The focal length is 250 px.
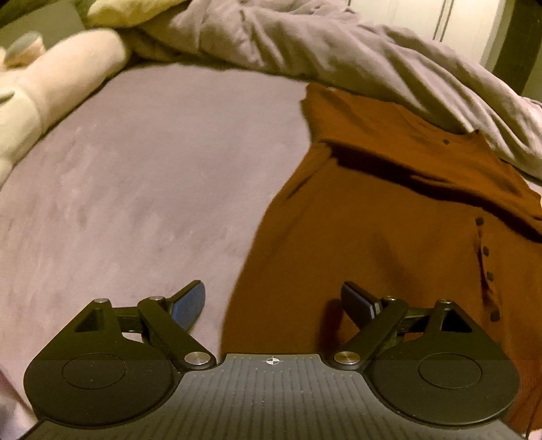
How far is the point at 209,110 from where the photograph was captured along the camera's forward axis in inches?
13.04

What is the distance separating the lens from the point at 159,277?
0.176 meters

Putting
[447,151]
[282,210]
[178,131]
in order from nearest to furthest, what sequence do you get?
[282,210] < [178,131] < [447,151]

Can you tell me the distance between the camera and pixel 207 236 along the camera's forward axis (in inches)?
7.91

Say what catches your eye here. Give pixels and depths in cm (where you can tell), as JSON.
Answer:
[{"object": "pale pink plush toy", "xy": [51, 87]}, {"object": "rust-orange buttoned shirt", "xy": [390, 229], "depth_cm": 21.3}, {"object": "bunched lilac duvet", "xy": [356, 58], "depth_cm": 37.1}, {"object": "lilac bed sheet", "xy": [128, 189], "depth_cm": 22.5}]

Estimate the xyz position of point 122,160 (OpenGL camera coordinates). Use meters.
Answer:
(-0.174, 0.073, -0.252)

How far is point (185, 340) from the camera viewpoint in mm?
68

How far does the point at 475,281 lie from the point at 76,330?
29.4cm

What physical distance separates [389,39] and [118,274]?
2.085 ft

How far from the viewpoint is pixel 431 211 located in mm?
232

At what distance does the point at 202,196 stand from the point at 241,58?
353 mm

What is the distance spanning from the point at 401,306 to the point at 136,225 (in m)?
0.207

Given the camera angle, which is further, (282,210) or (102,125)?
(102,125)

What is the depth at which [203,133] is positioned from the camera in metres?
0.292

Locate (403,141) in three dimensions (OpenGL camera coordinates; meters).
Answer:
(0.191, 0.118, -0.318)

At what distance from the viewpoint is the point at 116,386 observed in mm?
43

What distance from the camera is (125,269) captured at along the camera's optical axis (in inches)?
6.99

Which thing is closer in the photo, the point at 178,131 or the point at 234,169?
the point at 234,169
